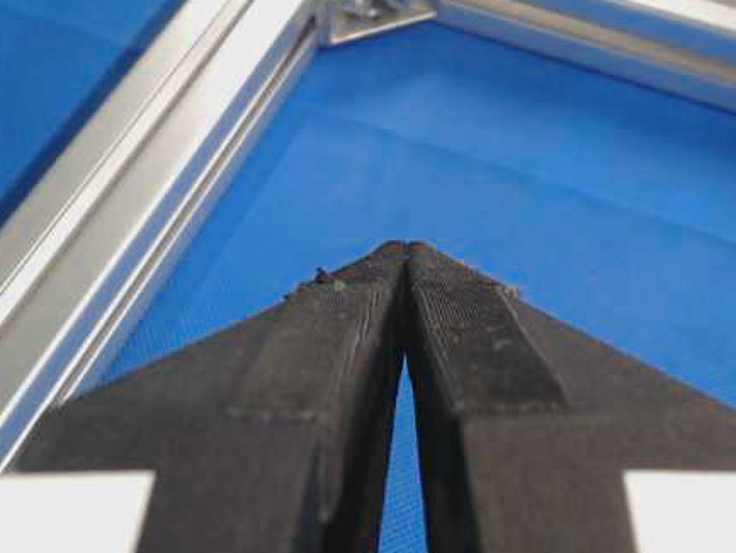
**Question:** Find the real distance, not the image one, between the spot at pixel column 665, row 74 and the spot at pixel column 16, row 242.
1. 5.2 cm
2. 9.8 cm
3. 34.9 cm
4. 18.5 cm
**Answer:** 4.

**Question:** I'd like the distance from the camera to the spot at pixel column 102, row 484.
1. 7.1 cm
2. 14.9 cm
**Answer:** 1.

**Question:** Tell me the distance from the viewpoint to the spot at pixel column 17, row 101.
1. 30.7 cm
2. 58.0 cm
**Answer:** 1.

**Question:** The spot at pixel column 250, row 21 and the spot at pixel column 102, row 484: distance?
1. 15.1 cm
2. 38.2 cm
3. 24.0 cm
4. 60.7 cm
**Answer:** 3.

